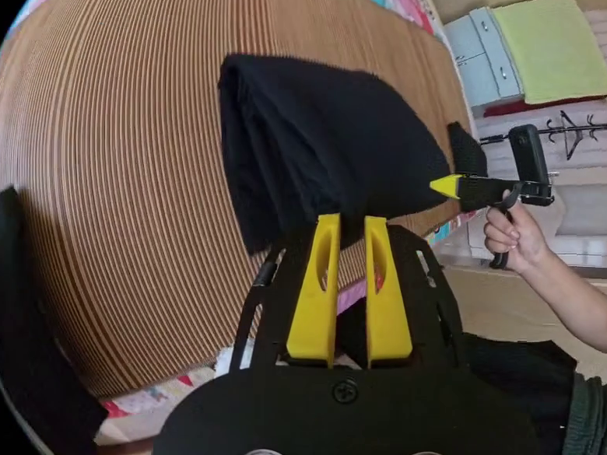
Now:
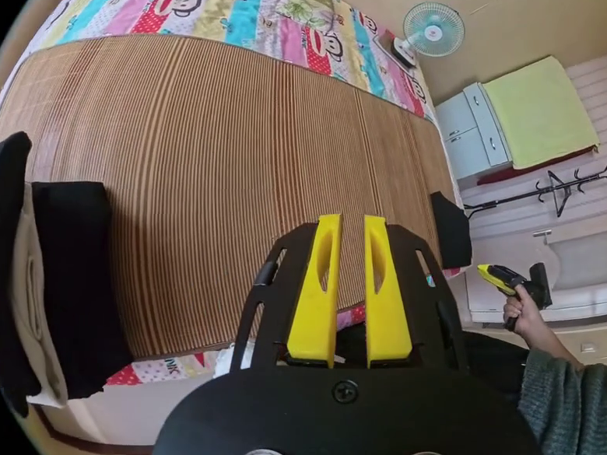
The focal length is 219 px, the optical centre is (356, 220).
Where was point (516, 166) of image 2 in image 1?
[527, 100]
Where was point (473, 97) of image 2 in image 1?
[481, 22]
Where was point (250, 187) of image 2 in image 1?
[206, 130]
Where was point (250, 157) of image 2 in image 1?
[204, 86]
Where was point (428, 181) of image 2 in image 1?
[444, 109]
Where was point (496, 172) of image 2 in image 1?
[505, 104]
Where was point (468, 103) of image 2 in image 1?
[476, 28]
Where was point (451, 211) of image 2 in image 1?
[469, 144]
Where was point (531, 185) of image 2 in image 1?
[542, 122]
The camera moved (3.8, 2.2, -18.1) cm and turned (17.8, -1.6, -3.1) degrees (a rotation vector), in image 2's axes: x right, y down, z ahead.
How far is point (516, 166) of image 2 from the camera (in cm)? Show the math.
Match in image 1: (527, 100)
Lens distortion: too large to triangulate
Depth by eye ≈ 187.2 cm
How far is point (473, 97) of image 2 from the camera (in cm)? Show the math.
Match in image 1: (481, 22)
Lens distortion: too large to triangulate
Depth by eye ≈ 199.7 cm
